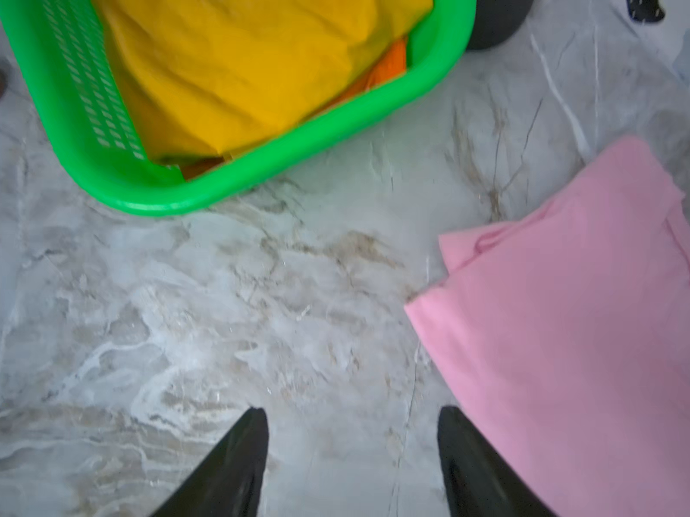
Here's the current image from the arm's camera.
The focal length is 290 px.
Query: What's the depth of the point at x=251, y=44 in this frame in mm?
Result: Estimated at 224 mm.
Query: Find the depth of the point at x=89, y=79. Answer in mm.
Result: Roughly 196 mm from the viewpoint.
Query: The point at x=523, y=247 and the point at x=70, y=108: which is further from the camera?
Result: It would be the point at x=523, y=247.
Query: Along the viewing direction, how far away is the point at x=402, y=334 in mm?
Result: 250 mm from the camera.
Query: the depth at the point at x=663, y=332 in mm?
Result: The depth is 241 mm.
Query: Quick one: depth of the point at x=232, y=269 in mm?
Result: That's 259 mm.
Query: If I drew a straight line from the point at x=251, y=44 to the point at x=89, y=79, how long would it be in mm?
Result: That's roughly 110 mm.
